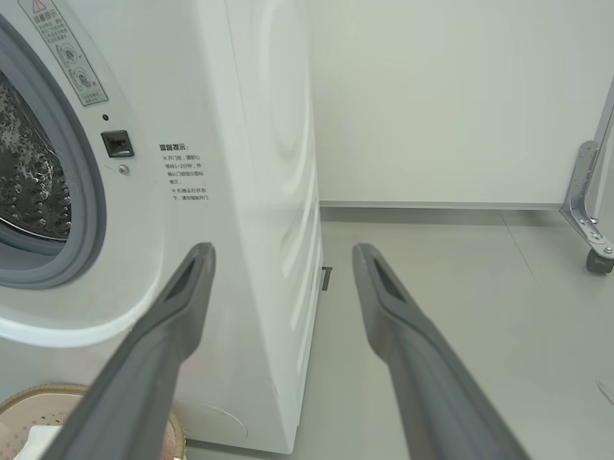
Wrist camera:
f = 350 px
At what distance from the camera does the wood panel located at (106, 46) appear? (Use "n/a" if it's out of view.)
n/a

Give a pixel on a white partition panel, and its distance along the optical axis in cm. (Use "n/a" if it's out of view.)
(457, 70), 77.7 cm

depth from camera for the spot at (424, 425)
approx. 6.4 cm

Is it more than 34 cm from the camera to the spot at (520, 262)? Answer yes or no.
yes

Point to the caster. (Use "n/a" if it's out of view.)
(597, 260)

